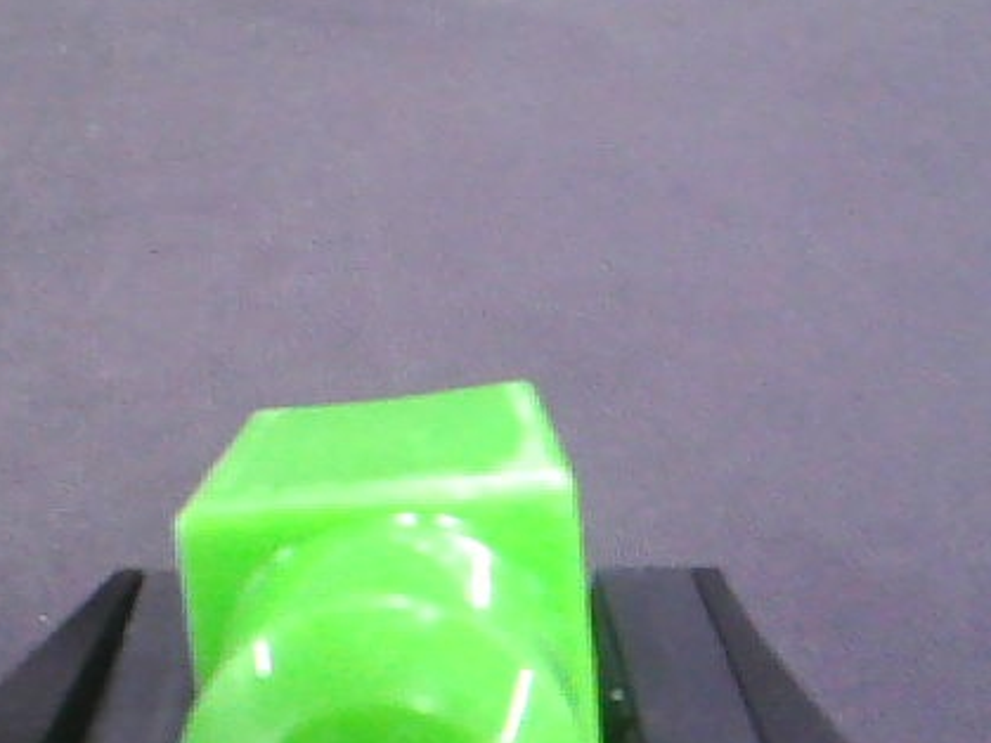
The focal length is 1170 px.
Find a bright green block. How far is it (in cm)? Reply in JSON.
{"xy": [396, 715], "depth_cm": 8.3}
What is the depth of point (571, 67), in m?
0.67
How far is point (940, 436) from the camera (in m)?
0.51
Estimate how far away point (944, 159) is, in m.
0.62
